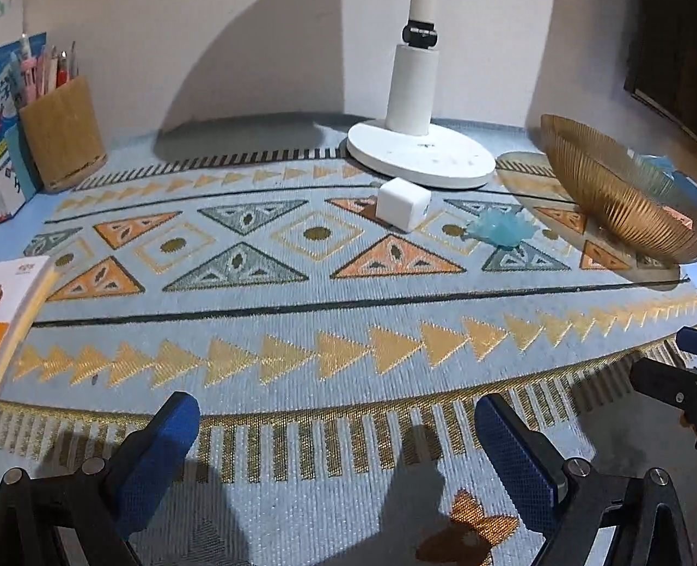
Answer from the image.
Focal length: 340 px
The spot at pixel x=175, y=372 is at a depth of 14.0 cm.
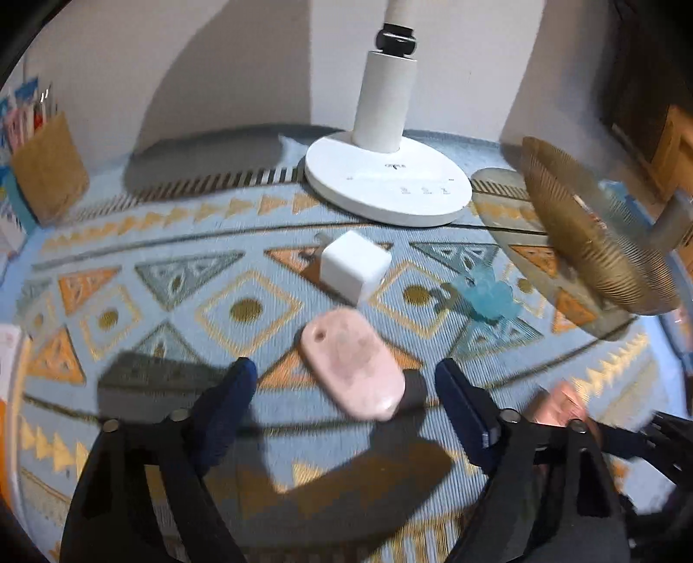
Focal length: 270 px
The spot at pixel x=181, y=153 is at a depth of 23.9 cm.
